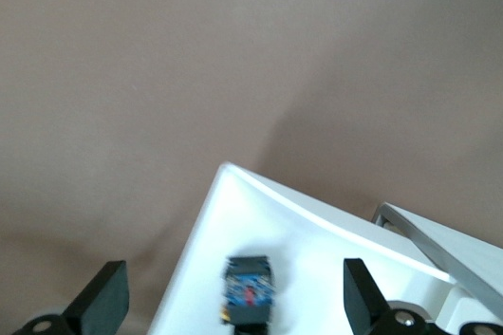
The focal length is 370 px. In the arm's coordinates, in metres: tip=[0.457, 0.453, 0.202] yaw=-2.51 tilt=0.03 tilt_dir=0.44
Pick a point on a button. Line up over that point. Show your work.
Button: pixel (249, 287)
Spot straight below the gripper: (253, 169)
Error right in the picture: about 0.000 m
Error up in the picture: about -0.072 m
Picture right, in the arm's axes = (cos(yaw), sin(yaw)) = (cos(-2.51), sin(-2.51)) = (-0.807, -0.590)
Picture up, in the arm's axes = (-sin(yaw), cos(yaw)) = (0.590, -0.807)
Move = error right * picture right + error up * picture up = 0.000 * (-0.807, -0.590) + (-0.072) * (0.590, -0.807) = (-0.042, 0.058) m
New position = tip + move = (0.457, 0.453) + (-0.042, 0.058) = (0.415, 0.511) m
Length of the move = sqrt((-0.042)^2 + 0.058^2) = 0.072 m
Lined up before moving (within 0.02 m)? 0.072 >= 0.02, so no
